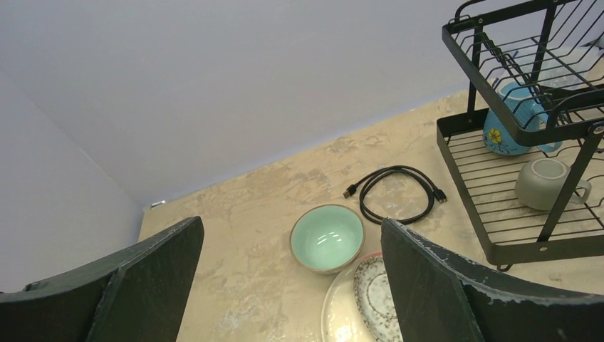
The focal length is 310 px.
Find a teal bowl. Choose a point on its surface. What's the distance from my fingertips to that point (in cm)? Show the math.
Where the fingertips would meet: at (290, 223), depth ~ 14.8 cm
Teal bowl: at (327, 231), depth ~ 51.2 cm
Forward = object depth - fingertip depth = 51.2 - 14.8 = 36.4 cm
Right of the fingertips ~ 4.4 cm
Down from the fingertips ~ 7.5 cm
Total distance = sqrt(forward**2 + right**2 + down**2) = sqrt(36.4**2 + 4.4**2 + 7.5**2) = 37.4 cm
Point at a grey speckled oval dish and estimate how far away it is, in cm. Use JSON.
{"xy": [372, 286], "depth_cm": 44.6}
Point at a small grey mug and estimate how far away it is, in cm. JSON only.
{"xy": [544, 172], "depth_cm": 42.5}
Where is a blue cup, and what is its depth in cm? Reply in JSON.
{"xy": [496, 137], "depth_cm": 52.0}
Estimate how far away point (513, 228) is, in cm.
44.8
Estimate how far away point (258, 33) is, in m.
0.574
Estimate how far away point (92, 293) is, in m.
0.071
